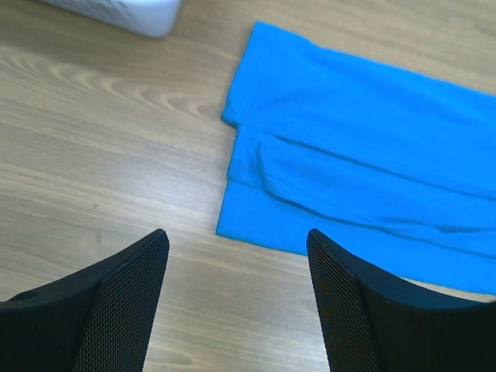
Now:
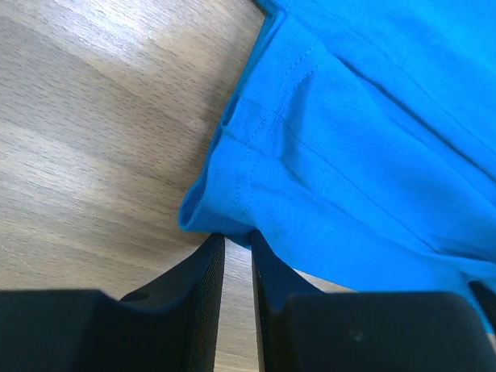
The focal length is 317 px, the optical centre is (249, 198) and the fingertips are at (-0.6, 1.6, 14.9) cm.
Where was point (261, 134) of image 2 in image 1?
[246, 175]
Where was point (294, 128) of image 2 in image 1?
[261, 169]
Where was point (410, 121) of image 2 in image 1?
[328, 156]
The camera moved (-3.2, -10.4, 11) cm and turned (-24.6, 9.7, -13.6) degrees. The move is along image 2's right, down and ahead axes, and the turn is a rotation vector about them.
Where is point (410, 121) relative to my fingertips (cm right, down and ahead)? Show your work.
In image 1: (328, 156)
Lens distortion: small
Corrected for the turn = (328, 156) rotated by (24.6, -9.7, 13.6) degrees = (306, 22)
Disparity in x = 306 - 410 = -104 px
Pixels from centre = 306 - 249 = 57 px
Depth = (focal length × move right - pixels from centre × move ahead) / disparity = (317 × (-3.2) - 57 × 11) / (-104) = (-1014.4 - 627) / (-104) = -1641.4 / (-104) = 15.8 cm
Right of the camera = (x - centre x) × depth / focal length = (410 - 249) × 15.8 / 317 = 8.0 cm
Down from the camera = (y - centre y) × depth / focal length = (121 - 198) × 15.8 / 317 = -3.8 cm
From the fingertips = (right, down, depth) - fingertips = (8.0, -3.8, 15.8) - (-0.6, 1.6, 14.9) = (8.6, -5.4, 0.9) cm
If I closed now, would that point be between the fingertips? no
